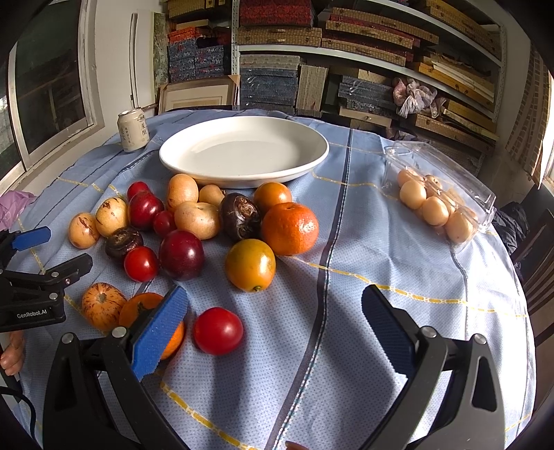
Say the depth of the point at (x=264, y=147).
1: 348 millimetres
2: 741 millimetres
1

Tell me the distance from the camera to the point at (x=370, y=227).
1: 217 millimetres
2: 127 millimetres
1

Is the point at (x=201, y=227) further back in the scene than the point at (x=270, y=66)?
1: Yes
2: No
2

Estimate the distance between the camera and the point at (x=188, y=56).
1: 2218 millimetres
2: 1138 millimetres
2

Estimate the camera's range to the point at (x=380, y=312).
1: 157 millimetres
2: 519 millimetres
3: 86 millimetres
4: 285 millimetres
3

Where along the depth axis is the point at (x=328, y=79), counting from the camera?
1: 629 millimetres
2: 1151 millimetres
3: 3847 millimetres
4: 2104 millimetres
2

Measure the point at (x=328, y=79) to the point at (x=188, y=56), straight line.
1: 1075 millimetres
2: 539 millimetres
3: 4274 millimetres
4: 2143 millimetres
1

